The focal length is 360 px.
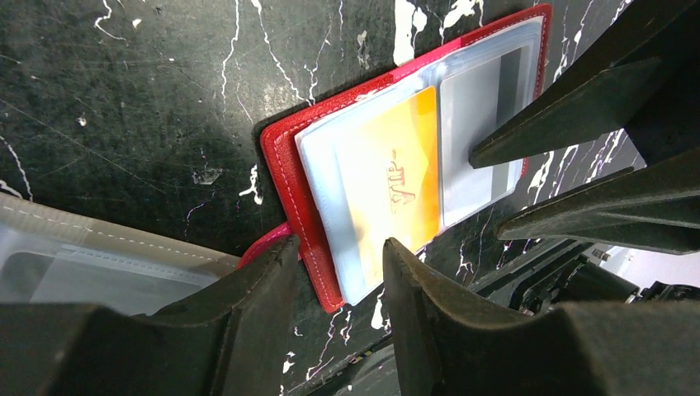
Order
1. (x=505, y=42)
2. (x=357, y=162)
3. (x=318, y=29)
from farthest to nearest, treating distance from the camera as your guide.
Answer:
(x=505, y=42), (x=357, y=162), (x=318, y=29)

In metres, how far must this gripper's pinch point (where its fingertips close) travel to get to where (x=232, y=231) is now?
0.043

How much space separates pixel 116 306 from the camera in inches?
4.40

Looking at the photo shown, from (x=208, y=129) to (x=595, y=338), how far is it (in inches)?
4.32

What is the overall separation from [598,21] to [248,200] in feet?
0.789

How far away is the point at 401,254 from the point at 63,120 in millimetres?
102

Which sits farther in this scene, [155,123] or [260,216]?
[260,216]

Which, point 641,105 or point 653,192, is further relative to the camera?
point 641,105

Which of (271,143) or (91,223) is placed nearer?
(91,223)

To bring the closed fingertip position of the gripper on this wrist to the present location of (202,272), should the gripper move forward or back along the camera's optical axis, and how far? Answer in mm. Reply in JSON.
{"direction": "back", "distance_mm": 23}

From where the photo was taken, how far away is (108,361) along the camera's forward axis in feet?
0.121

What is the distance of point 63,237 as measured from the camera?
0.314ft

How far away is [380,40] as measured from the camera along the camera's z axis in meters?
0.135

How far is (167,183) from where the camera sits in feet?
0.369

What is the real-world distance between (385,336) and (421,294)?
0.164m

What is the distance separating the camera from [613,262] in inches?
21.39

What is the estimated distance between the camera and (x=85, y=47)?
0.087 metres

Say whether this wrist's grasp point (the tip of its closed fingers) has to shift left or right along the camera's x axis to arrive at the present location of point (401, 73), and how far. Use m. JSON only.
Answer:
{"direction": "right", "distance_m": 0.025}

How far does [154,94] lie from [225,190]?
3.8 cm

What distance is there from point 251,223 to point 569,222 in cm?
13.0

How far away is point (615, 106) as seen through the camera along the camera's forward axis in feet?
0.507

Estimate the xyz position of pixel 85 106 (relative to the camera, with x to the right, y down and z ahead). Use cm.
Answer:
(-6.7, -2.5, 9.2)

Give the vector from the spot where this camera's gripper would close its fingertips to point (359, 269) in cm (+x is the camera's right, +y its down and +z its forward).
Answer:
(1.0, 1.5, 2.1)

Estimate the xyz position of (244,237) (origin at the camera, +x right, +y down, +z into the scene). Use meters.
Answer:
(-0.038, 0.014, 0.138)

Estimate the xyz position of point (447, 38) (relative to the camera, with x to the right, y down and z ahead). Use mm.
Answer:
(45, -71, 154)

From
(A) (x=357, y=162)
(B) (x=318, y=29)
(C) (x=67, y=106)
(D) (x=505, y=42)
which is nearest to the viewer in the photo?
(C) (x=67, y=106)

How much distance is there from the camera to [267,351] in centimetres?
9.5
